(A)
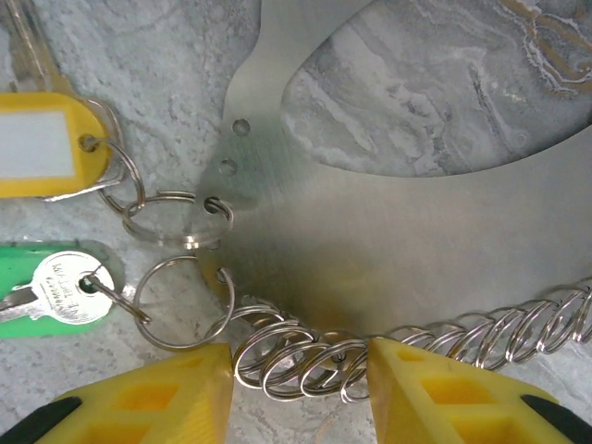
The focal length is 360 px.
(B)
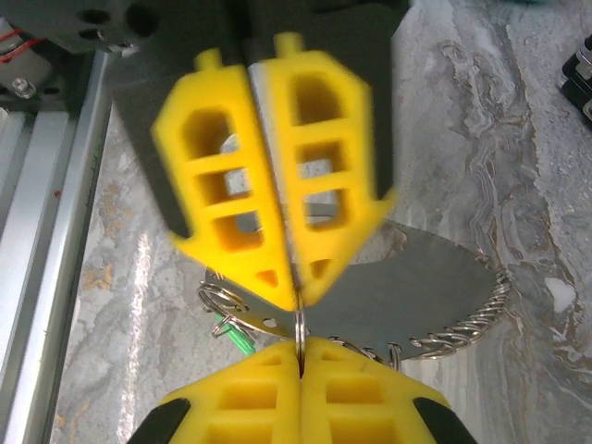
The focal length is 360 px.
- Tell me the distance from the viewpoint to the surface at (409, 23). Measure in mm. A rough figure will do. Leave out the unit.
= 322
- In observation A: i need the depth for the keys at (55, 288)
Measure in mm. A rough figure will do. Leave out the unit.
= 86
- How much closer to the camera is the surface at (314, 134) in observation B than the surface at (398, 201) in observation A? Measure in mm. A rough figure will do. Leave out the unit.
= 23
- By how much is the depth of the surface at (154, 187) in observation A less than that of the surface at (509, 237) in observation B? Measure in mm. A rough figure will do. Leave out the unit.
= 151
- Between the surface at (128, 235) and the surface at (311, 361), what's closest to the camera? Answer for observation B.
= surface at (311, 361)
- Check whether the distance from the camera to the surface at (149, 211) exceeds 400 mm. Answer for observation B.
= no
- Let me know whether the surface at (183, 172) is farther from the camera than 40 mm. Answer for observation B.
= yes
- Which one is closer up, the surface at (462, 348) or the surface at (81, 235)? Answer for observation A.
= surface at (81, 235)
